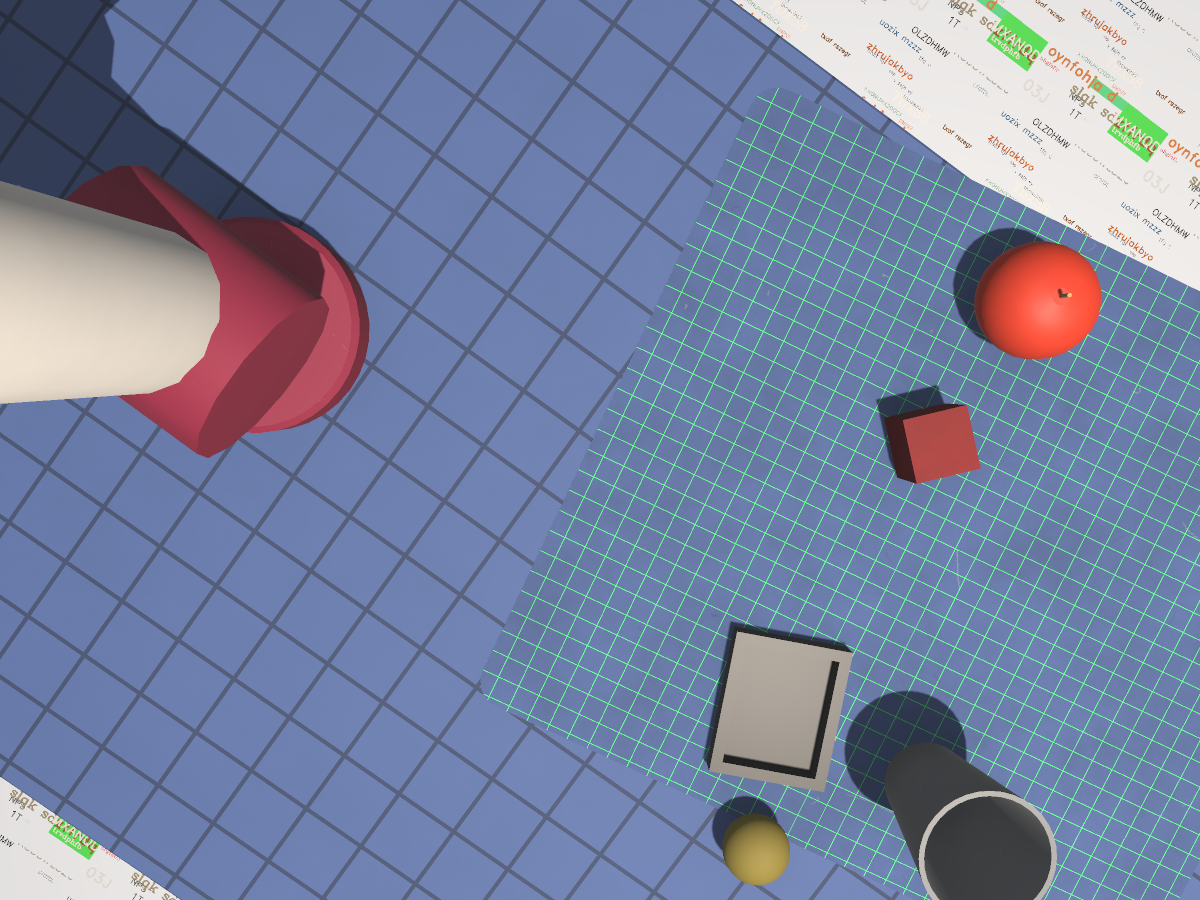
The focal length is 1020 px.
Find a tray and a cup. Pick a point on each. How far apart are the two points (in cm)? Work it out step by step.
Tray: at (779, 709), depth ~ 66.1 cm
Cup: at (970, 833), depth ~ 63.7 cm
Offset across the image ~ 13.6 cm
Depth offset = 66.1 - 63.7 = 2.4 cm
Total distance = sqrt(offset across the image**2 + depth offset**2) = sqrt(13.6**2 + 2.4**2) = 13.8 cm
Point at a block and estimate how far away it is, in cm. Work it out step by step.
Pixel: (932, 443)
Edges: (892, 452), (972, 434)
Size in pixels = sqrt((972 - 892)**2 + (452 - 434)**2) = 82 px
Physical size ~ 4.9 cm
Depth = focal length * physical size / size in pixels = 1020 * 4.9 / 82 = 61.0 cm
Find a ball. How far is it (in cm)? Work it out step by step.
Pixel: (756, 849)
Edges: (722, 849), (789, 849)
Size in pixels = 789 - 722 = 67 px
Physical size ~ 4.2 cm
Depth = focal length * physical size / size in pixels = 1020 * 4.2 / 67 = 63.9 cm
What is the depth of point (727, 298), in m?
0.65
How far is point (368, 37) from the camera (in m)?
0.63
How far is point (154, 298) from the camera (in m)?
0.40
